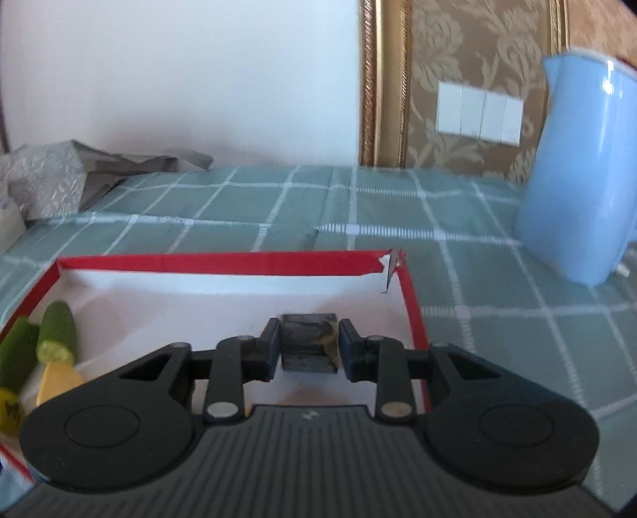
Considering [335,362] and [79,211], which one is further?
[79,211]

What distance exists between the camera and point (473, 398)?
0.055 meters

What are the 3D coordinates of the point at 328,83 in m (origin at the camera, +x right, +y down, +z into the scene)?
(0.037, -0.329, 0.513)

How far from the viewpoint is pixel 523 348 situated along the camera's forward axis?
16.9 cm

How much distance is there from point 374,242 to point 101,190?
1.423 ft

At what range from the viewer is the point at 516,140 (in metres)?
0.425

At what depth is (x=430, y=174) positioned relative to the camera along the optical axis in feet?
1.367

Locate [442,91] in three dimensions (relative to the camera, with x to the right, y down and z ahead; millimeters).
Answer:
(224, -268, 409)

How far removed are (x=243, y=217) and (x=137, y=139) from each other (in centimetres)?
51.3

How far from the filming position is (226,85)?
532 mm

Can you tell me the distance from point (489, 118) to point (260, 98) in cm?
44.4

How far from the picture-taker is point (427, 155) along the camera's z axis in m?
0.482

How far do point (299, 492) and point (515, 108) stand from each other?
1.958 ft

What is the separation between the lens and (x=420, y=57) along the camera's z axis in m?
0.385

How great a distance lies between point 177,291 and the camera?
222mm

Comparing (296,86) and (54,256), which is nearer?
(54,256)
